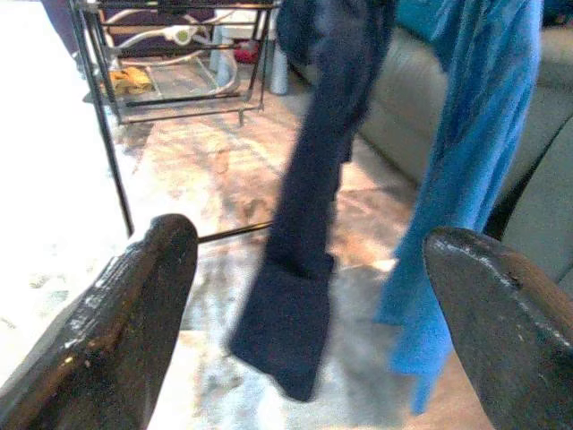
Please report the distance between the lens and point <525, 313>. approximately 0.063 m
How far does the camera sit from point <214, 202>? approximately 1.023 m
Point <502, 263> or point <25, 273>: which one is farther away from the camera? point <25, 273>
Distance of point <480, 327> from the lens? approximately 0.076 m
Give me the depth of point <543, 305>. approximately 0.061 m
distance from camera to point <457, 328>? approximately 0.085 m
